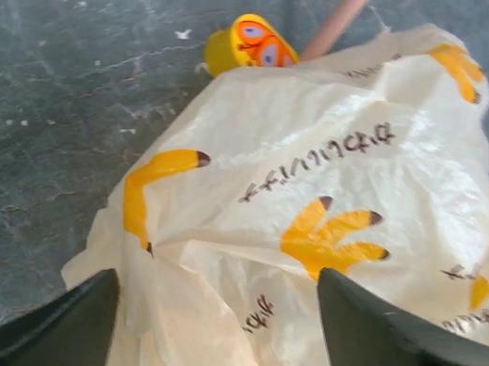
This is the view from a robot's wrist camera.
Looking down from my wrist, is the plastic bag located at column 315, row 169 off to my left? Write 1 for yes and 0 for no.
0
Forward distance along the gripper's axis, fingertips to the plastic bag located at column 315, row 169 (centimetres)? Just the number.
5.4
